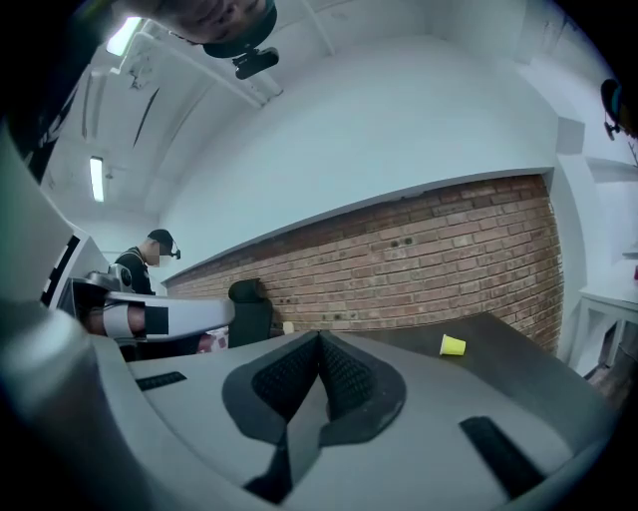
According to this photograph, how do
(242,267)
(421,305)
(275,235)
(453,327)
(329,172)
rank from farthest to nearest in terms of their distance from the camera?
(242,267) > (275,235) > (329,172) > (421,305) > (453,327)

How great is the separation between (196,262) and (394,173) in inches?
69.79

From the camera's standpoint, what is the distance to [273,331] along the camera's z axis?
971 millimetres

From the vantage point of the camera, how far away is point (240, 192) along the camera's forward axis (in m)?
0.988

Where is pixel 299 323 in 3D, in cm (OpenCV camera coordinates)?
(-12.7, 43.1, 88.3)

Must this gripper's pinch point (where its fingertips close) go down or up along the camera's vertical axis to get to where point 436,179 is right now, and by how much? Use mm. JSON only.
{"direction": "up", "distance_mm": 368}

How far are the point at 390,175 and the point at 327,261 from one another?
1.746 feet

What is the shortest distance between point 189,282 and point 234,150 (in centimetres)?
173.2

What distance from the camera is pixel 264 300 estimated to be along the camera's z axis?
0.888 meters

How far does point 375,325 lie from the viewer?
0.696m

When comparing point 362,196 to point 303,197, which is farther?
point 303,197

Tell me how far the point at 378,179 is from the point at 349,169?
15.0 centimetres

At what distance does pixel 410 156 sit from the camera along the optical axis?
0.537 m

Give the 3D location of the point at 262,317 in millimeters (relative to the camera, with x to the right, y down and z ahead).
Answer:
(-349, 385, 844)

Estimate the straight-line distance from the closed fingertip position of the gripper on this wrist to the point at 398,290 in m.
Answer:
0.684

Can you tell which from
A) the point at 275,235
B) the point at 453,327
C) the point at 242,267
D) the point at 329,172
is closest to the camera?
the point at 453,327

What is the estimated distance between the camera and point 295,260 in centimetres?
91.3

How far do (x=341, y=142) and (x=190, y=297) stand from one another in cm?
239.5

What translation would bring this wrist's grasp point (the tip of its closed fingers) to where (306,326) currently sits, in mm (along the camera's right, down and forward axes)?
(-75, 387, 756)

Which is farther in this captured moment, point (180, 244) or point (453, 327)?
point (180, 244)

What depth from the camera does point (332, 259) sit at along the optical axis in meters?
0.813

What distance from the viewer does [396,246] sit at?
677 millimetres

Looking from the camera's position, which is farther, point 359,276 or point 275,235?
point 275,235

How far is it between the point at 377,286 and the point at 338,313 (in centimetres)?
25.7

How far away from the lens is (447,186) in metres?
0.569

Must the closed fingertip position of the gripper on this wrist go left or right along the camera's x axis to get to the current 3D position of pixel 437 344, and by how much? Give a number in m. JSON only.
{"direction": "right", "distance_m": 0.433}

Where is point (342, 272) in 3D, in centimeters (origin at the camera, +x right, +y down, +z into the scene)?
(11.9, 9.7, 78.7)
